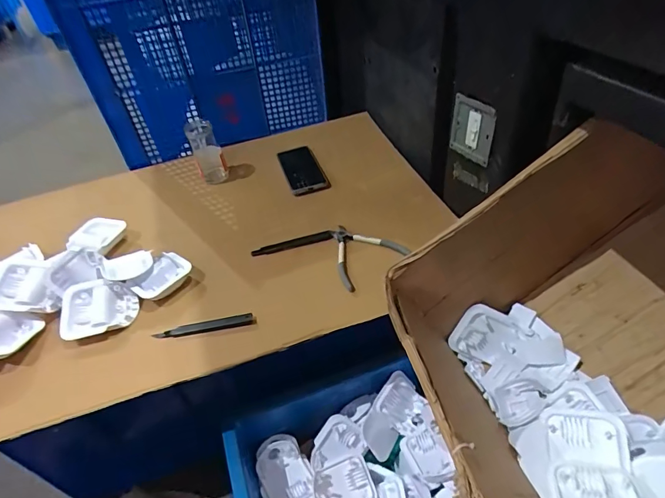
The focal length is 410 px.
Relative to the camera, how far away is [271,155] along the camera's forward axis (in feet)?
2.90

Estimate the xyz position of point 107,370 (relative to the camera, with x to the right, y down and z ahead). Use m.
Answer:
(-0.308, 0.167, 0.560)

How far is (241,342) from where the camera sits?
57.8cm

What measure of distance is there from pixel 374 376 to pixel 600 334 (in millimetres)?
353

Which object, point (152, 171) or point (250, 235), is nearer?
point (250, 235)

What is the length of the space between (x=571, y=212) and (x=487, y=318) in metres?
0.19

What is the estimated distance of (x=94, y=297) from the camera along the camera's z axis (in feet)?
2.08

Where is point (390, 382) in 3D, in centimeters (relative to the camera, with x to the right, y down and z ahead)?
(10.3, 23.6, 72.3)

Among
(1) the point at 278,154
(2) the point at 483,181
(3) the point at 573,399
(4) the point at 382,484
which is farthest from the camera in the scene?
(1) the point at 278,154

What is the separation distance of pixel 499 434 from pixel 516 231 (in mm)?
270

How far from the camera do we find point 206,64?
878 mm

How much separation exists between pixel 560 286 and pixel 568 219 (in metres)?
0.12

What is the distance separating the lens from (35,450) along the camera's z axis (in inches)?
31.33

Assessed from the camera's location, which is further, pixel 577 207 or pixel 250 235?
pixel 250 235

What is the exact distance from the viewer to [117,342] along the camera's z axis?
0.60m

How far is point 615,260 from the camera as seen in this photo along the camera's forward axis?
0.59m

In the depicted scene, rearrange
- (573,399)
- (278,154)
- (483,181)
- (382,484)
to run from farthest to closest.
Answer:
1. (278,154)
2. (382,484)
3. (483,181)
4. (573,399)

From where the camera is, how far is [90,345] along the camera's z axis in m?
0.60

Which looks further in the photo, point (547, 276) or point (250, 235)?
point (250, 235)

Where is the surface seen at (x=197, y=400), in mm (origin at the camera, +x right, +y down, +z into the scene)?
(-289, 323, 873)

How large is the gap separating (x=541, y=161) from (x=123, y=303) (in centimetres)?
61.1

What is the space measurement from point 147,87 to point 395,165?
768 millimetres

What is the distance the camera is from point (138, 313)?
62.7 centimetres
